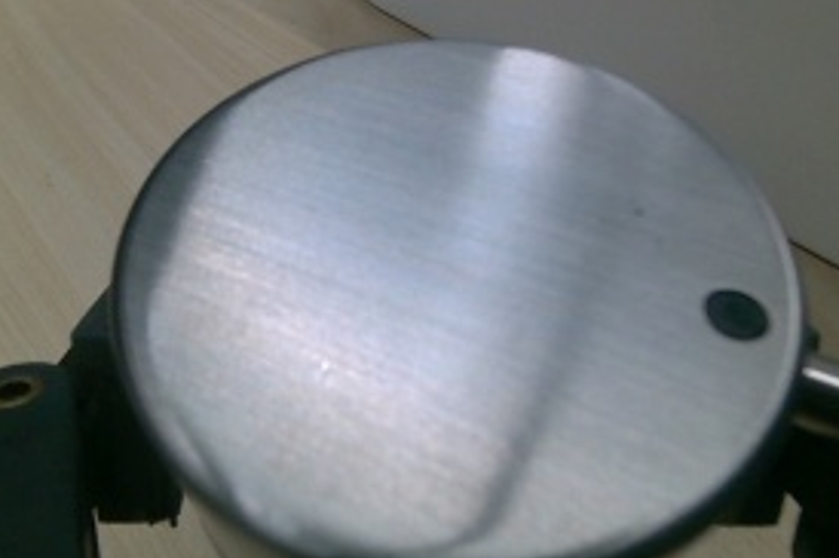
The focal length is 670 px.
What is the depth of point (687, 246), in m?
0.07
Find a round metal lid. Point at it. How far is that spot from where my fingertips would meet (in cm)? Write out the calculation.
Where the fingertips would meet: pixel (403, 255), depth ≈ 11.2 cm
Round metal lid: pixel (457, 308), depth ≈ 6.8 cm
Forward = object depth − fingertip depth = 6.8 − 11.2 = -4.4 cm
Right of the fingertips ≈ 0.2 cm
Down from the fingertips ≈ 0.3 cm
Distance = √(forward² + right² + down²) = √((-4.4)² + 0.2² + 0.3²) = 4.4 cm
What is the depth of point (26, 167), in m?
0.21
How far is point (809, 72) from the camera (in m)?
0.15
